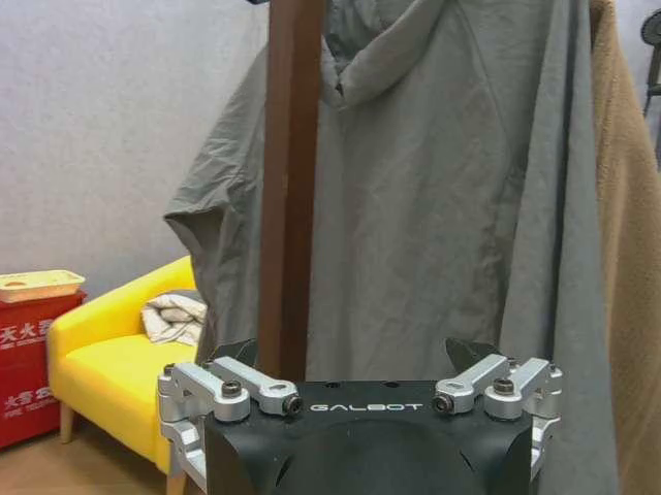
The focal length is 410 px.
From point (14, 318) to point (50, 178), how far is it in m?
0.59

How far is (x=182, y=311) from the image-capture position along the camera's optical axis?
1658 millimetres

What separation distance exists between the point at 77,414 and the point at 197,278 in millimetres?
1440

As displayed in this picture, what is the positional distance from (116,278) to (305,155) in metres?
1.88

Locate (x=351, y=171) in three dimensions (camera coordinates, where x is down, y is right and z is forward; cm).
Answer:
(-8.3, 2.0, 41.9)

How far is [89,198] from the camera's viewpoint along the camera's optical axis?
180.4 cm

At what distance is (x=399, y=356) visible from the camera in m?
0.36

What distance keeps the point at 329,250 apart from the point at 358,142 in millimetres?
118

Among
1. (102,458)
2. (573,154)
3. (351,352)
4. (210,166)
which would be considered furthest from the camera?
(102,458)

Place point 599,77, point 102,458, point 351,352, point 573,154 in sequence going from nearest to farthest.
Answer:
1. point 573,154
2. point 599,77
3. point 351,352
4. point 102,458

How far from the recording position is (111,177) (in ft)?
6.13

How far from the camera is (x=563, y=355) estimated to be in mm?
254

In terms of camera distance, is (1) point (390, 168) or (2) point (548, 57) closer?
(2) point (548, 57)

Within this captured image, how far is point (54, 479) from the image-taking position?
1.37 metres

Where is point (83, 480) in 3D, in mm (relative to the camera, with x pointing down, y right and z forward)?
(776, -848, 1372)

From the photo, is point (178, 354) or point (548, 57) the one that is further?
point (178, 354)

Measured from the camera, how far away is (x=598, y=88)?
1.043 ft

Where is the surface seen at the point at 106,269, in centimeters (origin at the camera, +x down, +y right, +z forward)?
(8.1, -106.0, 190.3)

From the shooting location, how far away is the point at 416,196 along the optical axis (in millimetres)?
355

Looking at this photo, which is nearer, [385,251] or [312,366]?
[385,251]

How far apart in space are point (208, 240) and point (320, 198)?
0.592 feet

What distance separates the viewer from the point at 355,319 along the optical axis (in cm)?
39.7

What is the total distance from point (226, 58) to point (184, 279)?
4.343 ft
